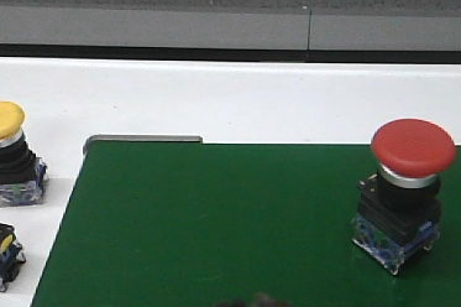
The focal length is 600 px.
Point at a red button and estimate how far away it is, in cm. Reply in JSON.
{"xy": [415, 149], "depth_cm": 28.3}
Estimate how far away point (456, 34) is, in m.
0.56
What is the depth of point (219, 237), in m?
0.34
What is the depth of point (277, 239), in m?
0.34
